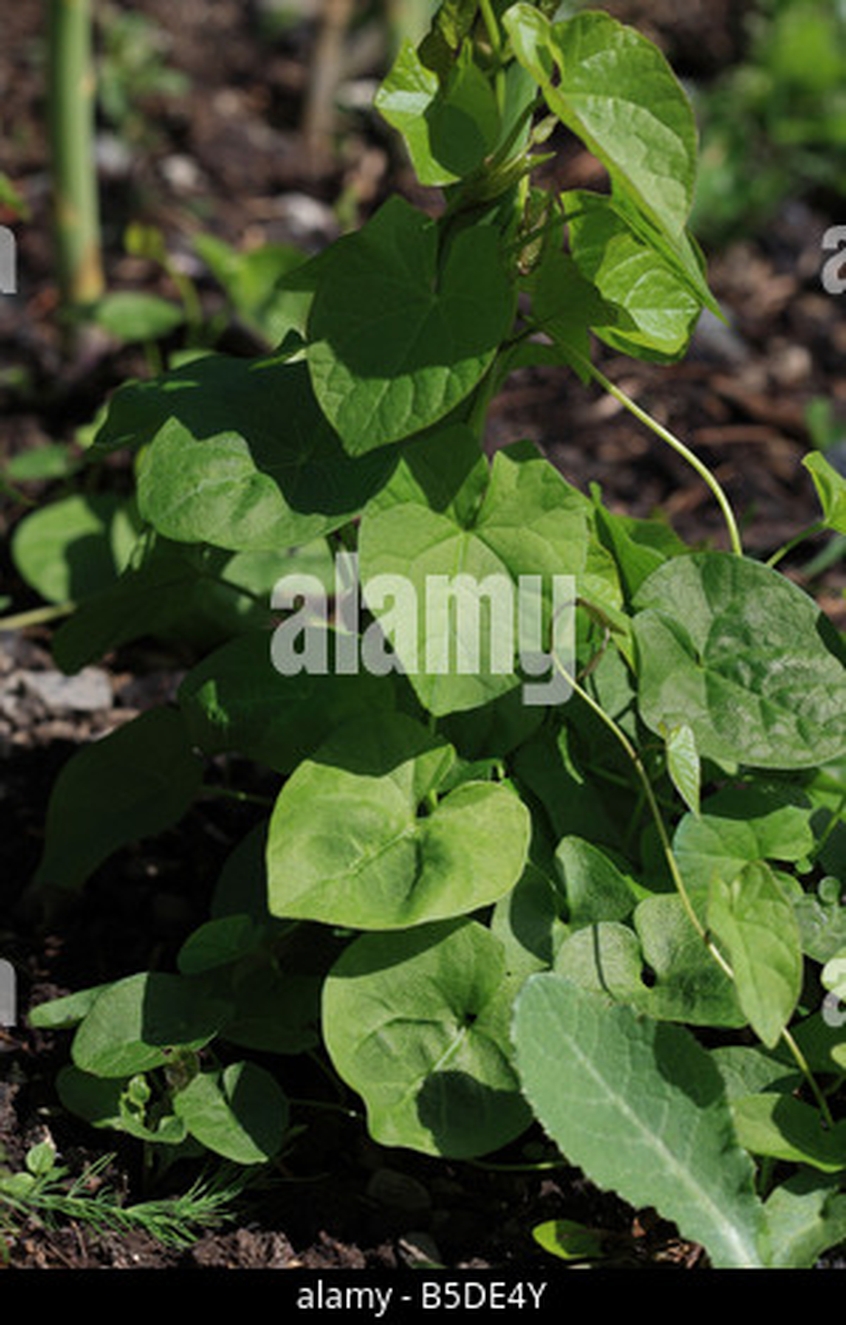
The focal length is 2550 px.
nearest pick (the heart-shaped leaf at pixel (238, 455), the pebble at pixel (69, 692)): The heart-shaped leaf.
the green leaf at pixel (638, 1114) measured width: 1.3 inches.
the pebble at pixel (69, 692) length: 1.0 inches.
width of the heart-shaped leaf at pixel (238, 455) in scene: 2.3 inches.
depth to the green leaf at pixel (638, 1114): 20.2 inches.
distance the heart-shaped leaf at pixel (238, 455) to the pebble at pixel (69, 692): 7.0 inches.
